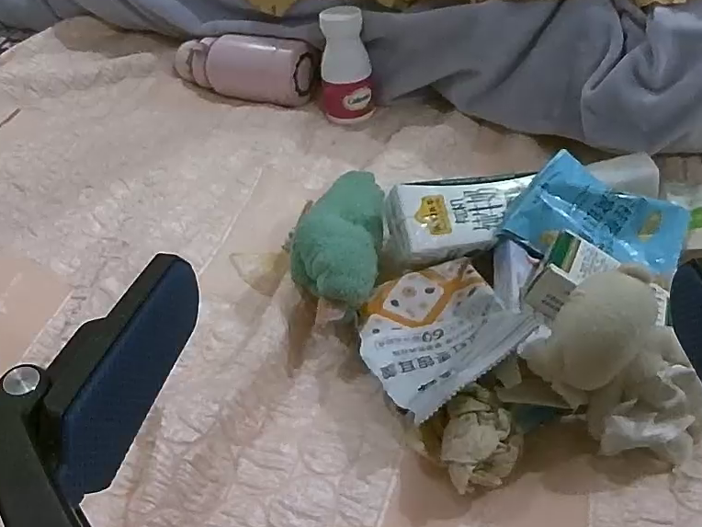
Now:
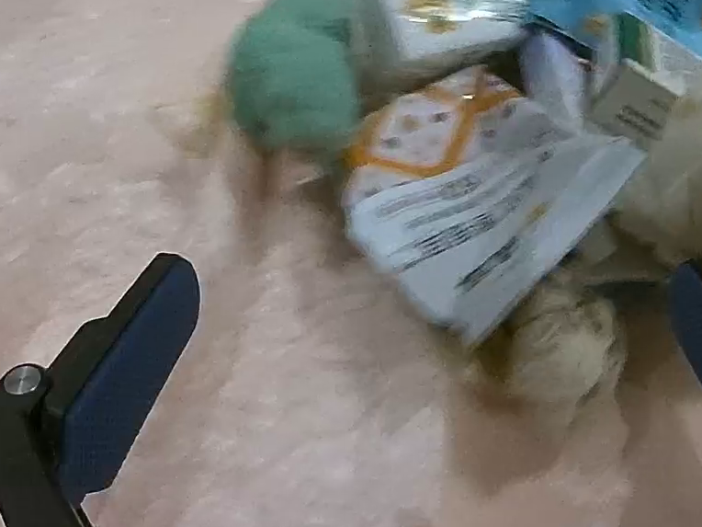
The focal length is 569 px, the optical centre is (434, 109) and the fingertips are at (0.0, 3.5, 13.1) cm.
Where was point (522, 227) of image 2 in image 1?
[460, 360]
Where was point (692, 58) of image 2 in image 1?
[608, 262]
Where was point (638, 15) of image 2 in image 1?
[577, 232]
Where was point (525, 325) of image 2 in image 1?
[453, 418]
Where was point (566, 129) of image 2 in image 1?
[503, 305]
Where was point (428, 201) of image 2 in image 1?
[411, 341]
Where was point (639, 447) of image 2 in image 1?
[523, 512]
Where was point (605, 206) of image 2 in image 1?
[508, 353]
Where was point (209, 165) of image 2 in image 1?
[270, 300]
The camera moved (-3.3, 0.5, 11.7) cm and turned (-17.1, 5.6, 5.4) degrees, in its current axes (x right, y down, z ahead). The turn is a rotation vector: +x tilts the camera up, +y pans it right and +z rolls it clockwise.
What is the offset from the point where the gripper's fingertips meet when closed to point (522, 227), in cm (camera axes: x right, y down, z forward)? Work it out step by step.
In image 1: (460, 360)
Lens distortion: large, but it mostly cancels out here
Without the rotation = (460, 360) rotated by (17.1, -5.6, -5.4) degrees = (418, 175)
Parallax in x = 418 − 522 = -104 px
Pixels from centre = 418 − 434 = -16 px
Depth = (focal length × move right − pixels from centre × move ahead) / parallax = (569 × (-3.3) − (-16) × 11.7) / (-104) = (-1877.7 − (-187.2)) / (-104) = -1690.5 / (-104) = 16.3 cm
Right of the camera = (x − centre x) × depth / focal length = (522 − 434) × 16.3 / 569 = 2.5 cm
Down from the camera = (y − centre y) × depth / focal length = (227 − 109) × 16.3 / 569 = 3.4 cm
From the fingertips = (right, down, depth) − fingertips = (2.5, 3.4, 16.3) − (0.0, 3.5, 13.1) = (2.5, -0.1, 3.2) cm
Between the fingers? no
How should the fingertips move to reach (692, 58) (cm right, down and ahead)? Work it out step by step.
In image 1: (608, 262)
Lens distortion: large, but it mostly cancels out here
Without the rotation = (608, 262) rotated by (17.1, -5.6, -5.4) degrees = (549, 74)
Parallax in x = 549 − 692 = -143 px
Pixels from centre = 549 − 434 = 115 px
Depth = (focal length × move right − pixels from centre × move ahead) / parallax = (569 × (-3.3) − 115 × 11.7) / (-143) = (-1877.7 − 1345.5) / (-143) = -3223.2 / (-143) = 22.5 cm
Right of the camera ≈ 11.1 cm
Down from the camera ≈ -2.2 cm
From the fingertips = (right, down, depth) − fingertips = (11.1, -2.2, 22.5) − (0.0, 3.5, 13.1) = (11.1, -5.7, 9.4) cm
Between the fingers? no
